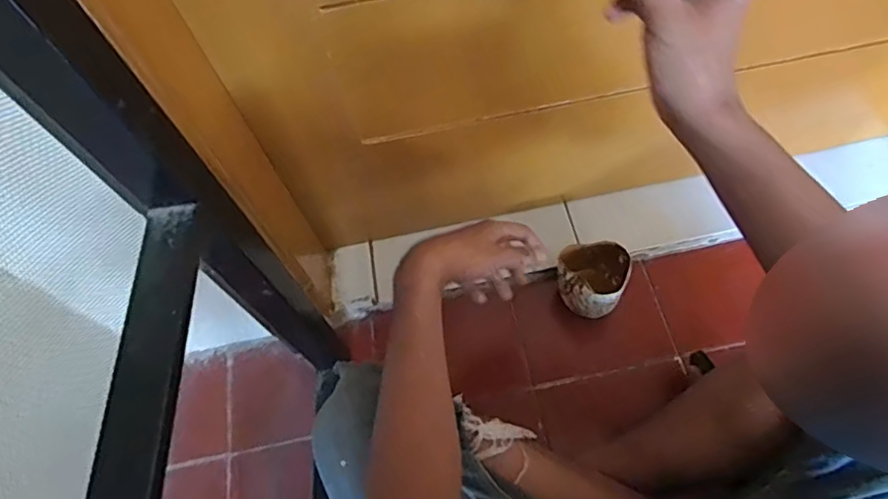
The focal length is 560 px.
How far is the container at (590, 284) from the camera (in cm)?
76.4
